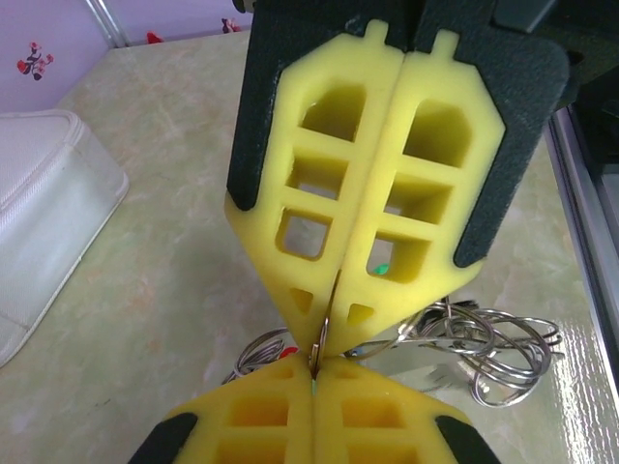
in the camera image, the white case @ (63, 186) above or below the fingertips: above
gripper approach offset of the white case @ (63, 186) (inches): 10.1
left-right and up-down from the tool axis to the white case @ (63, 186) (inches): left 9.4 and down 2.5
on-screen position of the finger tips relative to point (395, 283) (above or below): below
